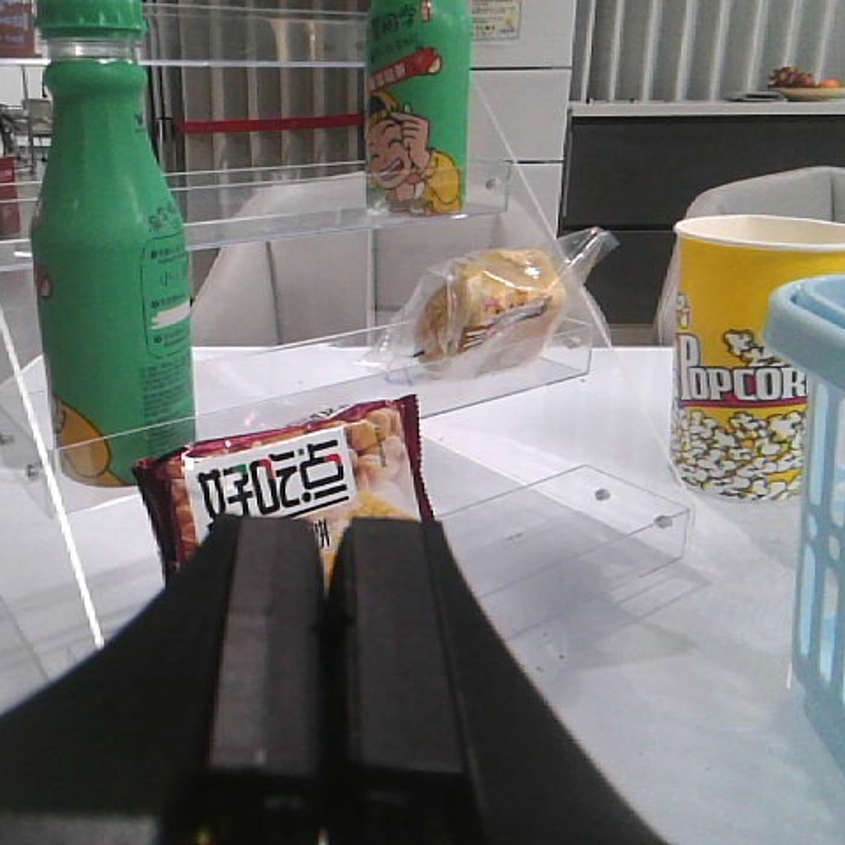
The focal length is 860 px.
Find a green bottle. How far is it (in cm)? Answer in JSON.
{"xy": [110, 264], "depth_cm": 35.5}
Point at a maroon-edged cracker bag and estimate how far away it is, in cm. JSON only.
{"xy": [286, 484], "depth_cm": 37.3}
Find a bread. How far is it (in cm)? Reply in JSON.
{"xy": [488, 308], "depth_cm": 47.0}
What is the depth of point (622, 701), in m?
0.399
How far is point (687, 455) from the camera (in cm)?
60.8
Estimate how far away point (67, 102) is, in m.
0.346
